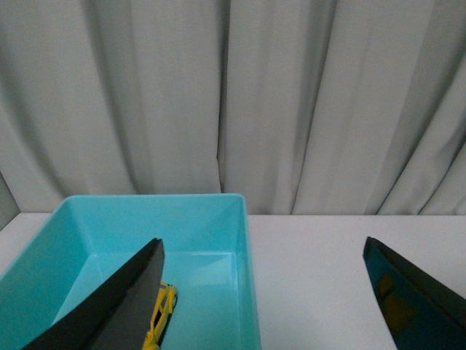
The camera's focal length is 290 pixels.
As viewed from the wrist camera, by how much is the yellow beetle toy located at (162, 314) above or below the gripper's line? About 22.4cm down.
How much left-right adjustment before the fingers are lined up with the yellow beetle toy located at (162, 314)? 8.8cm left to line up with the yellow beetle toy located at (162, 314).
How far forward is the yellow beetle toy located at (162, 314), measured from the fingertips along where the gripper points? About 12.8cm along the axis.
